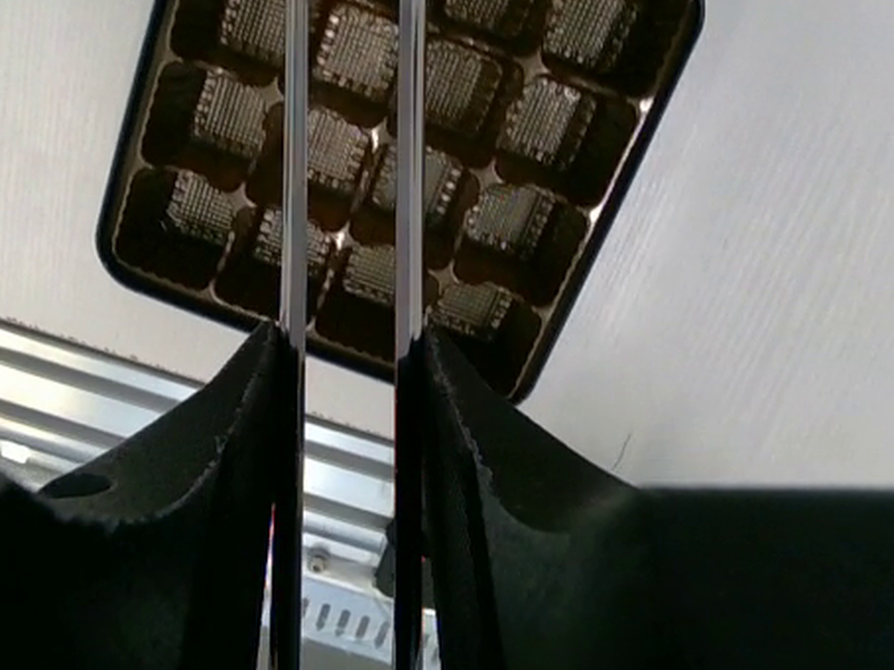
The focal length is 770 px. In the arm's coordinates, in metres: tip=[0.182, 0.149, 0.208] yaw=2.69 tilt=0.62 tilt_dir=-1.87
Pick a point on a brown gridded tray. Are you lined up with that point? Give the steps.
Brown gridded tray: at (595, 10)
Where the gripper would land, going straight down: (408, 166)
Gap right in the picture: about 0.074 m
Gap up in the picture: about 0.066 m
Picture right, in the arm's axes = (cos(yaw), sin(yaw)) = (cos(2.69), sin(2.69)) = (-0.900, 0.436)
Picture up, in the arm's axes = (-sin(yaw), cos(yaw)) = (-0.436, -0.900)
Move = gap right * picture right + gap up * picture up = 0.074 * (-0.900, 0.436) + 0.066 * (-0.436, -0.900) = (-0.095, -0.027) m
Goal = tip + move = (0.182, 0.149) + (-0.095, -0.027) = (0.087, 0.122) m
Length of the move = sqrt((-0.095)^2 + (-0.027)^2) = 0.099 m
Lined up (within 0.02 m)? 0.099 >= 0.02, so no
